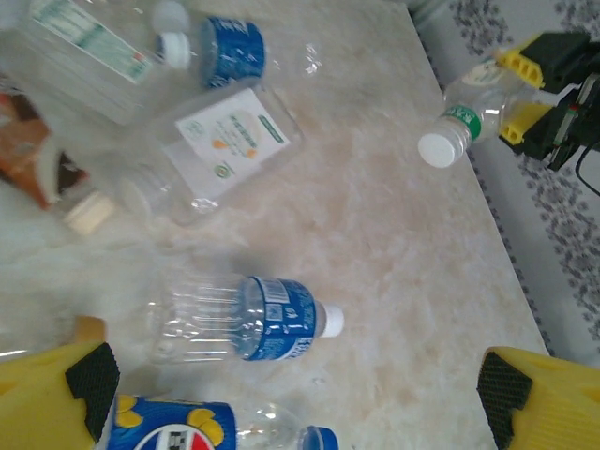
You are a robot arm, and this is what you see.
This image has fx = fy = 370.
Question: depth of the spot at pixel <216, 199>
I need it in cm. Number only.
Answer: 27.9

Question: Find out if the spot at pixel <123, 330> is farther than 12 cm from the camera
Reply YES or NO.
Answer: YES

Question: Out of the spot at pixel <58, 87> and the spot at pixel <418, 165>, which one is the farther away?
Answer: spot at pixel <418, 165>

Question: What's the spatial distance between the spot at pixel <273, 309> and the spot at pixel <123, 330>? I need it in cm. Number only.
Answer: 11.0

Question: Which is the closer of the two, the spot at pixel <405, 117> or the spot at pixel <410, 256>?
Answer: spot at pixel <410, 256>

Question: Checking: how far is the spot at pixel <405, 117> from the spot at pixel <216, 199>? I need it in cm. Number only.
Answer: 38.3

Question: What's the distance to the spot at pixel <273, 309> from the camera position? I need it in cm. Number only.
Answer: 26.6

